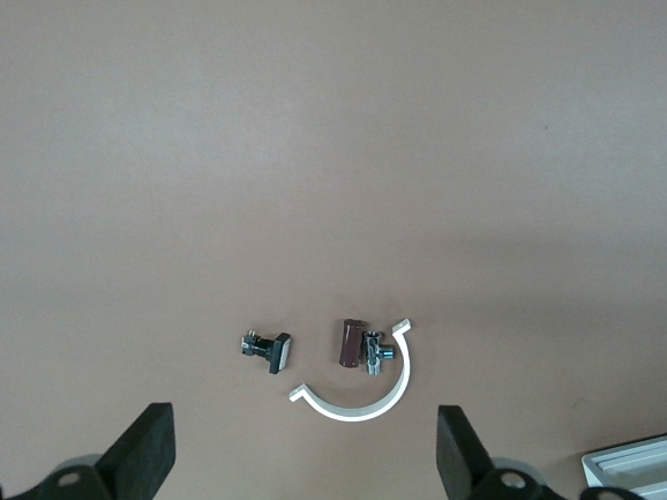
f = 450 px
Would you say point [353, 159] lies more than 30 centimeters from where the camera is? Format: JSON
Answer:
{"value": true}
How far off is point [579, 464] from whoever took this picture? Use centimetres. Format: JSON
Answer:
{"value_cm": 63.5}
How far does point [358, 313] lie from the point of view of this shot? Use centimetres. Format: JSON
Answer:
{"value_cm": 61.7}
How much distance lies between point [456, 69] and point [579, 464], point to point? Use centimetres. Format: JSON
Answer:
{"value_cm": 57.8}
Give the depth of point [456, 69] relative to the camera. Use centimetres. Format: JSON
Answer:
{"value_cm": 56.0}
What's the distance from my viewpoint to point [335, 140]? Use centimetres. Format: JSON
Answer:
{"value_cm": 58.1}
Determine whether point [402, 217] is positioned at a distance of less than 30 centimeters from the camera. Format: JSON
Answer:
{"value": false}
